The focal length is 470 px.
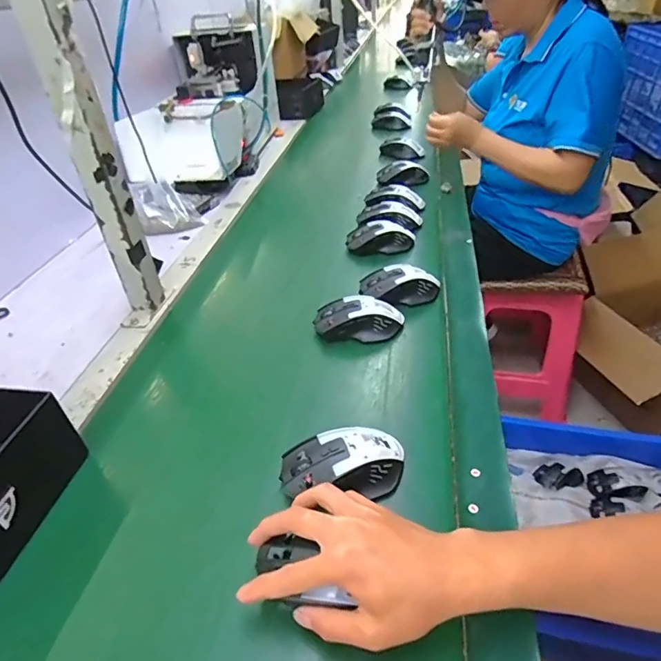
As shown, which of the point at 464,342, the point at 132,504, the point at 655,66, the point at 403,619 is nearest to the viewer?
the point at 403,619

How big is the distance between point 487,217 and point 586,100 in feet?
1.096

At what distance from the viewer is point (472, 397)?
0.521 metres

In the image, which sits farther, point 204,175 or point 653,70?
point 653,70

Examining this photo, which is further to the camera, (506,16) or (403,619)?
(506,16)

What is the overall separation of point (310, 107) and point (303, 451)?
138.0cm

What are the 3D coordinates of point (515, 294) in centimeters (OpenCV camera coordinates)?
(45.8, -8.8, 116.4)

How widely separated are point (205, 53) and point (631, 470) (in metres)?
1.423

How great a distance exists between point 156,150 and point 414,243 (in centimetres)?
68.3

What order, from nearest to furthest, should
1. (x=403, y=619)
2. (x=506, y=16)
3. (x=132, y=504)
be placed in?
1. (x=403, y=619)
2. (x=132, y=504)
3. (x=506, y=16)

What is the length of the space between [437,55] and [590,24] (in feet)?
1.091

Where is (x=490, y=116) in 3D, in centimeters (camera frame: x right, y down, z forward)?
(39.1, -52.2, 115.2)

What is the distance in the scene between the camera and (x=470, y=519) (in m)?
0.414

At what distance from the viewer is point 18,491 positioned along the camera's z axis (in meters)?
0.415

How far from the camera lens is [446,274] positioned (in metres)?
0.736

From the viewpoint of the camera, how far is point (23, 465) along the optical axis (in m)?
0.426

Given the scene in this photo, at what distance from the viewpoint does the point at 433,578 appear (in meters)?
0.308

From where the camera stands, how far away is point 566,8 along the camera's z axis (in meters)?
0.940

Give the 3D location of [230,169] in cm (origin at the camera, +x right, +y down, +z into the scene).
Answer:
(-21.8, -34.9, 102.1)

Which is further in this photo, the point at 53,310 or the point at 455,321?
the point at 53,310

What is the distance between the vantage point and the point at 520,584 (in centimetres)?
31.5

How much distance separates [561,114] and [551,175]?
11.5 centimetres

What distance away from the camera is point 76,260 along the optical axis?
82.5 centimetres
